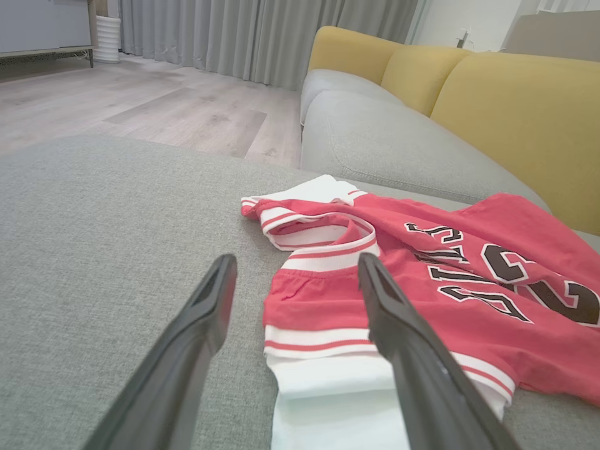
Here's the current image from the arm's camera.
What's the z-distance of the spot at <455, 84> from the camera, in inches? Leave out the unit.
55

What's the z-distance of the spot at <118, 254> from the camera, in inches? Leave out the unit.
9

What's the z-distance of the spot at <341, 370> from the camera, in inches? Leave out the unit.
7

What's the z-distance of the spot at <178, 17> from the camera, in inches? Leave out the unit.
126

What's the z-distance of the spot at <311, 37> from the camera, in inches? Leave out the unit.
131

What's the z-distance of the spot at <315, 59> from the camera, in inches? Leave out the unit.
106

